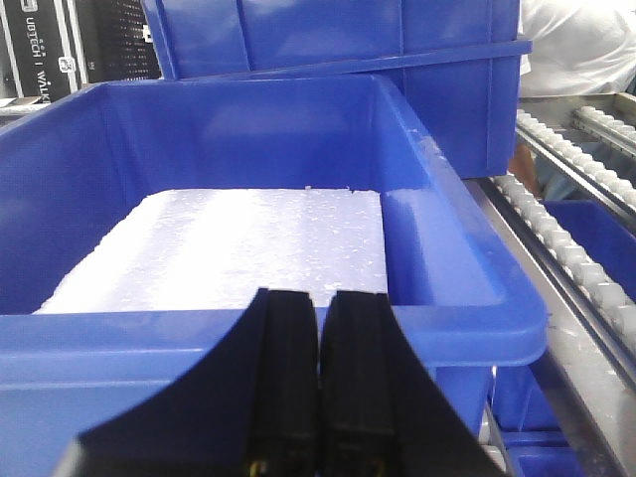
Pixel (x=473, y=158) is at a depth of 26 inches.
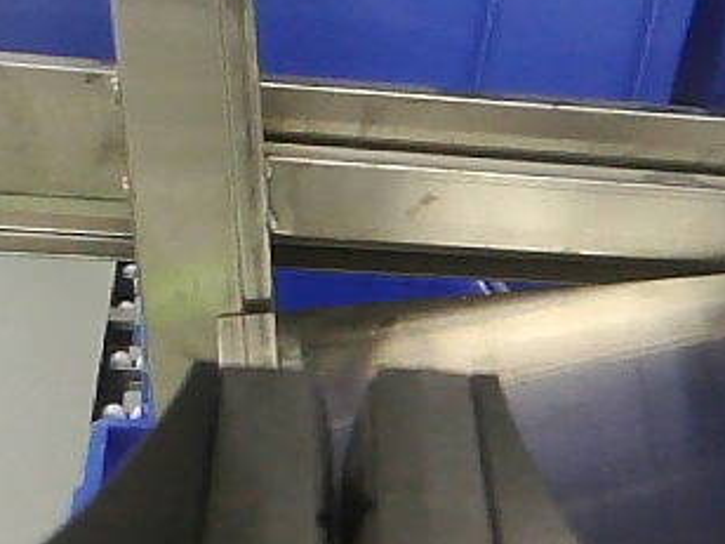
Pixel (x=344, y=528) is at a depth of 4 inches.
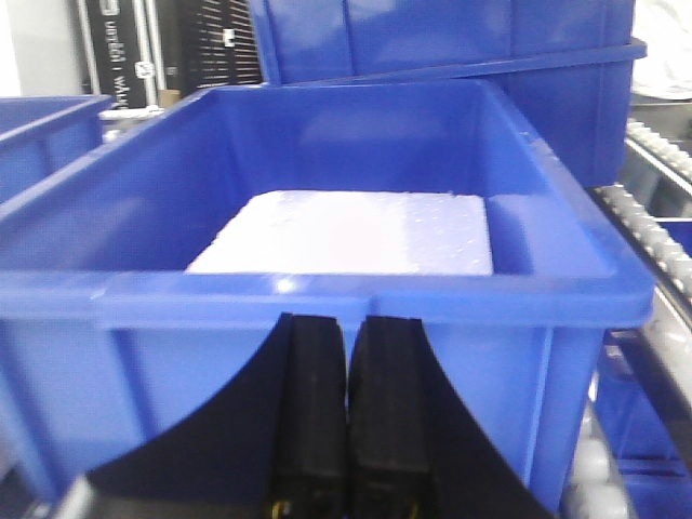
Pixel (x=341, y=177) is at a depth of 27 inches.
